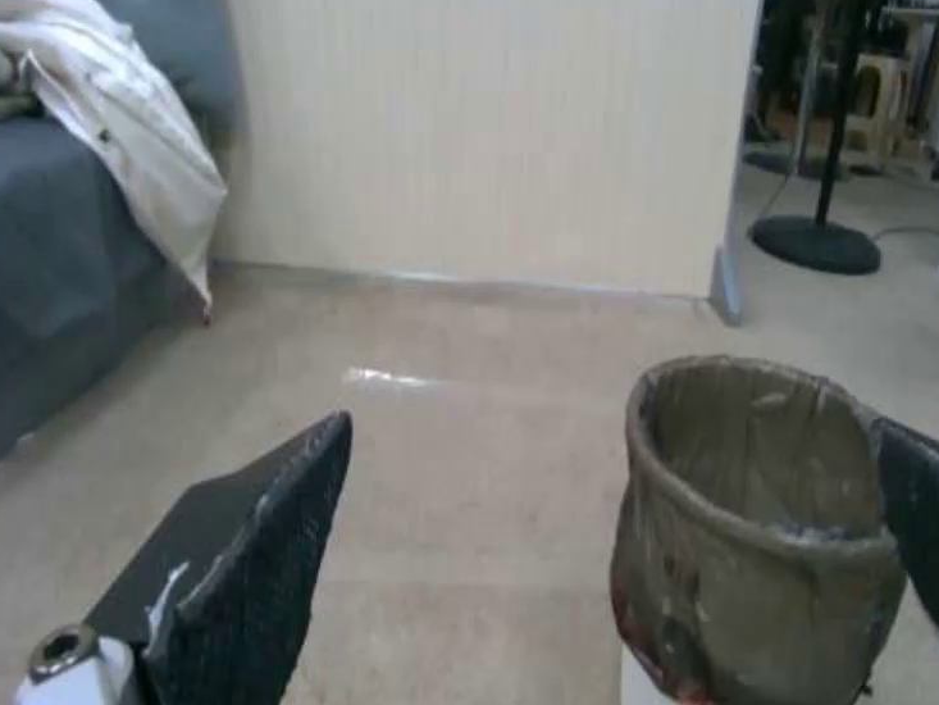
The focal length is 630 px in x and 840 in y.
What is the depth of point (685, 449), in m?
0.630
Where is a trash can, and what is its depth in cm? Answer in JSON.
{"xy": [752, 585], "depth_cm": 44.4}
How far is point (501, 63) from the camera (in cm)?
131.3
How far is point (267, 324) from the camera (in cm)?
120.0
